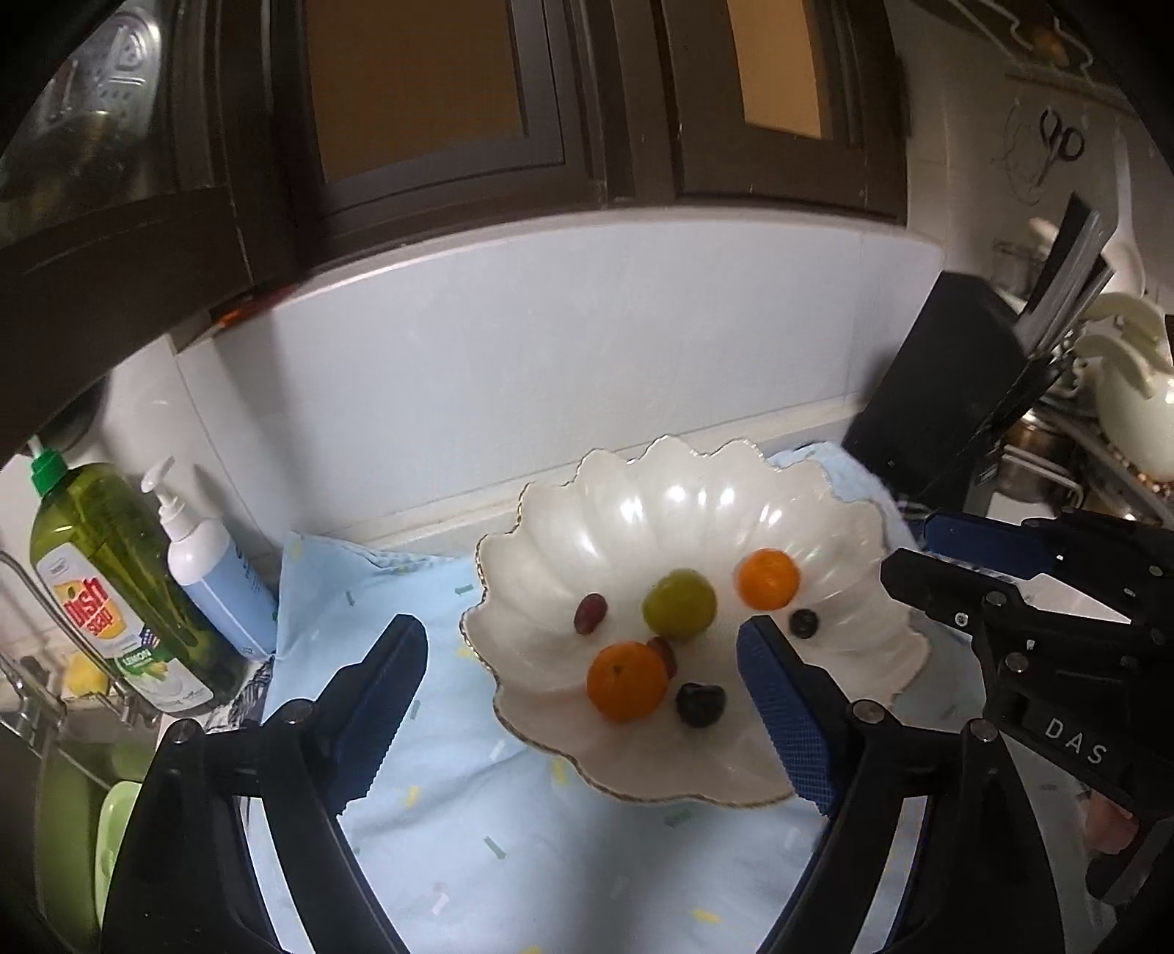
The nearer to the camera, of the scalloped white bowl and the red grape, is the red grape.
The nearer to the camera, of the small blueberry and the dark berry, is the dark berry.
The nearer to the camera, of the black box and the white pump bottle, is the white pump bottle.
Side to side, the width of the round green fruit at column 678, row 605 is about 5 cm.
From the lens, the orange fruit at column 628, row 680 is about 23 cm away.
